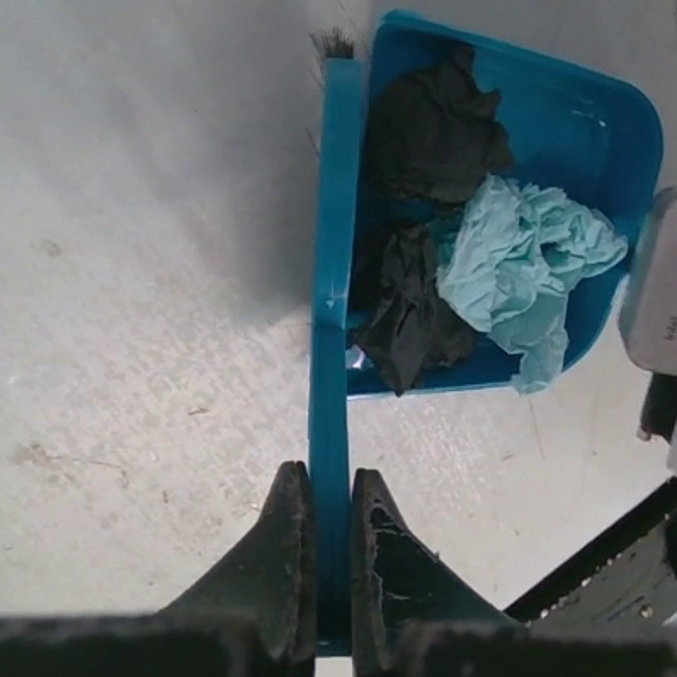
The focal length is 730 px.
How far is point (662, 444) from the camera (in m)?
0.422
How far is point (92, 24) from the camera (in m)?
0.187
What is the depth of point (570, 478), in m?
0.395
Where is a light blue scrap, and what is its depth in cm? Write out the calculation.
Pixel: (534, 242)
Opposite edges: (483, 333), (562, 191)
Size in the image = √((562 - 483)² + (333 - 191)²) = 162 px
Actual size ≈ 5.7 cm
Depth = focal length × actual size / size in the image = 730 × 5.7 / 162 = 25.7 cm
